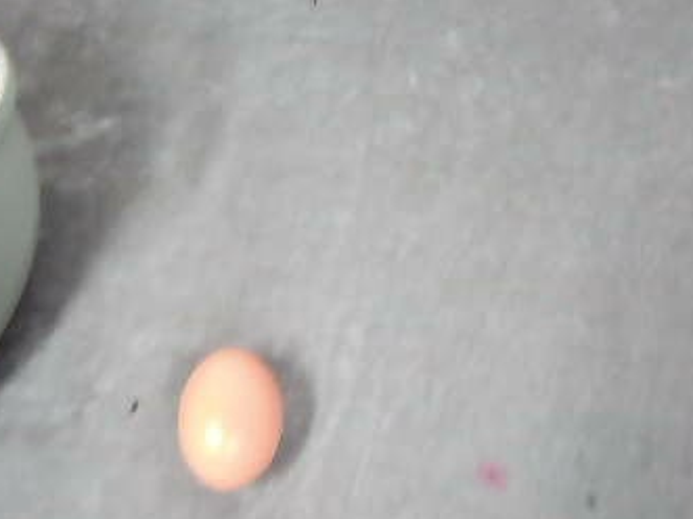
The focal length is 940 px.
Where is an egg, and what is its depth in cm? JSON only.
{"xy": [231, 411], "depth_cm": 37.2}
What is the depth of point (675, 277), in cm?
38.3
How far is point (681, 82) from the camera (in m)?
0.417
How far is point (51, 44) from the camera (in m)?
0.530
